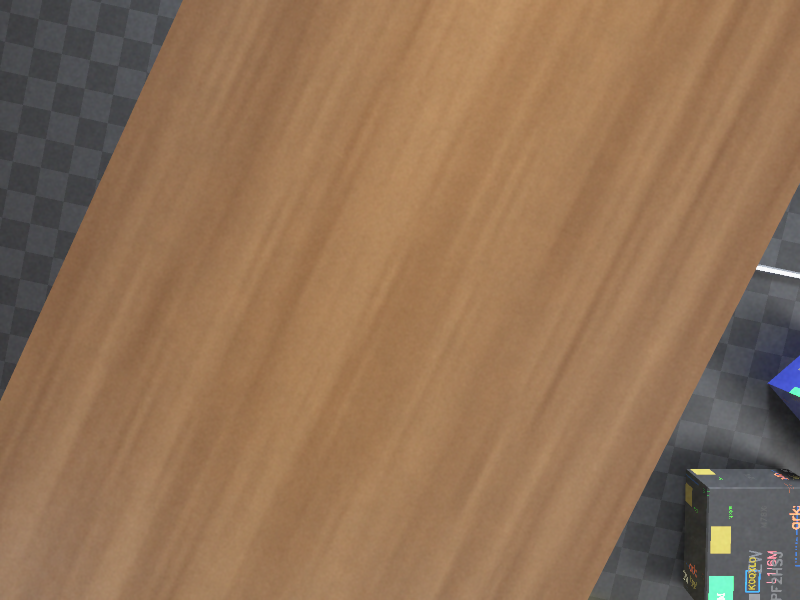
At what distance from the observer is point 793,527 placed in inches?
19.25

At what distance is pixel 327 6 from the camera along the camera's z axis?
9.42 inches

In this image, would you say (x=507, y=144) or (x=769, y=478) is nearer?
(x=507, y=144)

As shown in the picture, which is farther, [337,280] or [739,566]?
[739,566]

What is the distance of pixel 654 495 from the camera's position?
0.526 metres

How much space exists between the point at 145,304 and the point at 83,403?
30 millimetres

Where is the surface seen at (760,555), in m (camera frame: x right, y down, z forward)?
(0.181, 0.128, 0.490)

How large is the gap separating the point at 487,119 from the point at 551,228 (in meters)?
0.031

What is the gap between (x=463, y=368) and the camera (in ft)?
0.808

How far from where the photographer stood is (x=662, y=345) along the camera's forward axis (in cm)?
24.6

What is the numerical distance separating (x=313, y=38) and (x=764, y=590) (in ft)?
1.269

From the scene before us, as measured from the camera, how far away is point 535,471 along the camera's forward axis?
0.248 meters

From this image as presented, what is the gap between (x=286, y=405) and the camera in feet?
0.810

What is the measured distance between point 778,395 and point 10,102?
43.3 cm

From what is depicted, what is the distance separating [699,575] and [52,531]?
359mm

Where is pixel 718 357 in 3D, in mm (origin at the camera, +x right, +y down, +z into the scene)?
(170, 31, 520)

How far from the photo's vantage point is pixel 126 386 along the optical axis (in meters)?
0.246

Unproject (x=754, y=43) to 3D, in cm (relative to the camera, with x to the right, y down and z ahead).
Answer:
(8.7, -6.3, 24.0)

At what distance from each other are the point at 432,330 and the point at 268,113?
0.222 ft

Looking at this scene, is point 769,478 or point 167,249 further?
point 769,478

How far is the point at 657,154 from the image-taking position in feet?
0.795
